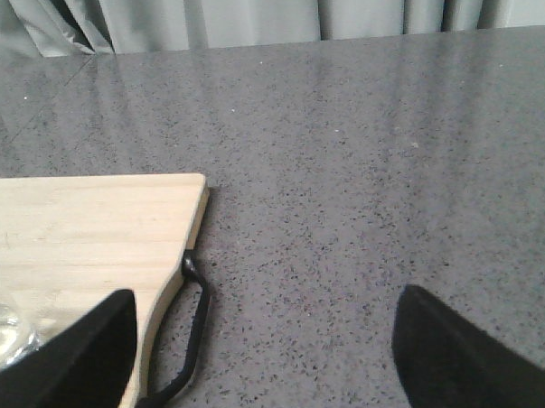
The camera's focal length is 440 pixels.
In the real scene, point (289, 138) and point (342, 325) are separated by 8.2 inches, point to point.
The depth at point (184, 277) is 11.1 inches.
The depth at point (173, 213) is 12.2 inches.
As far as I can tell, point (23, 120) is 19.2 inches from the camera.
The z-distance from the camera to point (458, 282) is 10.4 inches.
Comparing how far point (289, 138) and point (342, 325) are from the camera, the farther is point (289, 138).
